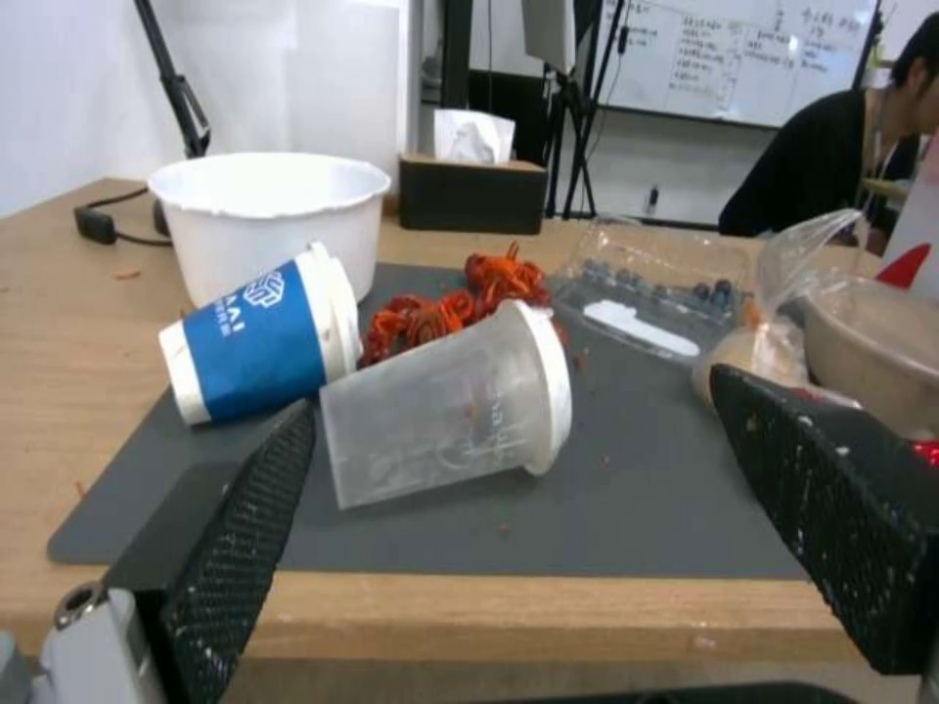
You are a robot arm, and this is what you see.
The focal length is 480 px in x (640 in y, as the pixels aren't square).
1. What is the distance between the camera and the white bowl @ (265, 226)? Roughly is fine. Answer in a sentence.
Its depth is about 16 in.
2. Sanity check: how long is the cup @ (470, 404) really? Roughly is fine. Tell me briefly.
6 in.
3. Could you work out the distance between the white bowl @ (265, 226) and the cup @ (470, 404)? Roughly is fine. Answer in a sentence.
They're about 9 in apart.
